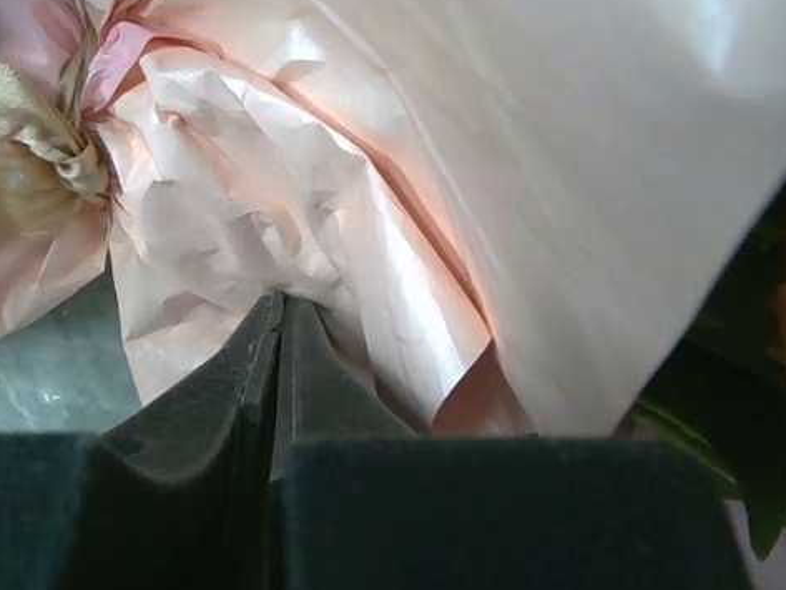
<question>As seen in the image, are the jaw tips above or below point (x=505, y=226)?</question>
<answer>below</answer>
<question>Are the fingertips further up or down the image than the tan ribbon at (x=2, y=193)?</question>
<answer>down</answer>
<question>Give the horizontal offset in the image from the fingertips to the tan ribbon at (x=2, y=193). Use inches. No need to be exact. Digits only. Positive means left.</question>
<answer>2</answer>
